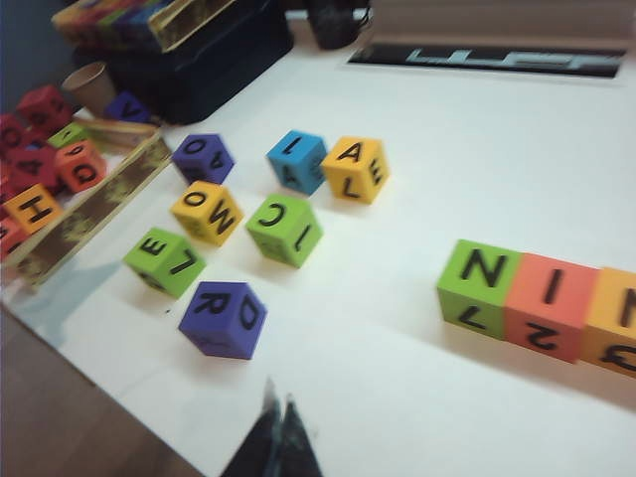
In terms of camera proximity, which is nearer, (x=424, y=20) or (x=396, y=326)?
(x=396, y=326)

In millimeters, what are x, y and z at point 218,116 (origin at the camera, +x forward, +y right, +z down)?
(729, -170, -194)

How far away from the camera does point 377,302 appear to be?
1.345 ft

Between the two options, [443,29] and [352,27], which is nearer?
[443,29]

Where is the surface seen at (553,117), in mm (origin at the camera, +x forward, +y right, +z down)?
(503, 253, -132)

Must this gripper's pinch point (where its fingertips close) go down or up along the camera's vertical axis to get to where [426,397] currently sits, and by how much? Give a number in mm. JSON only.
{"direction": "down", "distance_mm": 84}

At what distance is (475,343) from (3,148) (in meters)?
0.763

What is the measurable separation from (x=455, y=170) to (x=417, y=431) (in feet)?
0.915

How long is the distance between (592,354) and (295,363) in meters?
0.227

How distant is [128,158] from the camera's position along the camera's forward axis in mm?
622

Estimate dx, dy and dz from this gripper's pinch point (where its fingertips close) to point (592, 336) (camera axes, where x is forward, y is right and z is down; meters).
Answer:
(0.203, 0.186, 0.028)

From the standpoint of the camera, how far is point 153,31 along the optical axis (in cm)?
69.5

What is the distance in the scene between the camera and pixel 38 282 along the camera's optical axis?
22.32 inches

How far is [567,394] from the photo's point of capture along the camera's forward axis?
0.316m

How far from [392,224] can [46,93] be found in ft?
2.066

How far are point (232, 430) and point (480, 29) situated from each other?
0.613 m

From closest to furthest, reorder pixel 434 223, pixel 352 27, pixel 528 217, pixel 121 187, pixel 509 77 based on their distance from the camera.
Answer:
pixel 528 217, pixel 434 223, pixel 509 77, pixel 121 187, pixel 352 27

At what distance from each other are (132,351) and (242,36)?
0.521 m

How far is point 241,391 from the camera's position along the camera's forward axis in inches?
15.38

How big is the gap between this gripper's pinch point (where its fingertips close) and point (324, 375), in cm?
29.3

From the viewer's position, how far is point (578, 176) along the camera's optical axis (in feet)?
1.436

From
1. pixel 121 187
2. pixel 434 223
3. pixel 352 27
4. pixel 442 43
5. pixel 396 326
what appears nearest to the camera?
pixel 396 326

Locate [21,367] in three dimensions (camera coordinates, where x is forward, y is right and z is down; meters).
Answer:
(1.696, -1.133, 0.487)

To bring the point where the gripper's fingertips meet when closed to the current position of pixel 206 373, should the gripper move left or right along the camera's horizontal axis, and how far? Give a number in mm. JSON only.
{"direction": "left", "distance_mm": 98}

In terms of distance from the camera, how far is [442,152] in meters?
0.517

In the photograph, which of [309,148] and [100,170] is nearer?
[309,148]

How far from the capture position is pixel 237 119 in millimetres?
705
